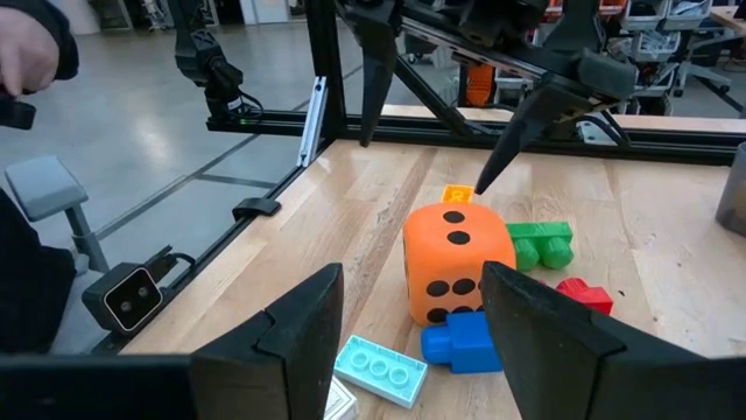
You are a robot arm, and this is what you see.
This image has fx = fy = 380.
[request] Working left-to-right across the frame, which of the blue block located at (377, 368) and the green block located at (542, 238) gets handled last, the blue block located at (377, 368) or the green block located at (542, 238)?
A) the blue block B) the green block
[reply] B)
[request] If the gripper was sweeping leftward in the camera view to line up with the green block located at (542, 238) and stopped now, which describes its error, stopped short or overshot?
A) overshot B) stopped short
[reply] A)
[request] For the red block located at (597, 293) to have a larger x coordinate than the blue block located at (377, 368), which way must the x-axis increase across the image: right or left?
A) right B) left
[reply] A)
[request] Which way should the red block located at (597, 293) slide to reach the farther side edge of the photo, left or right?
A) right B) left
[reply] B)
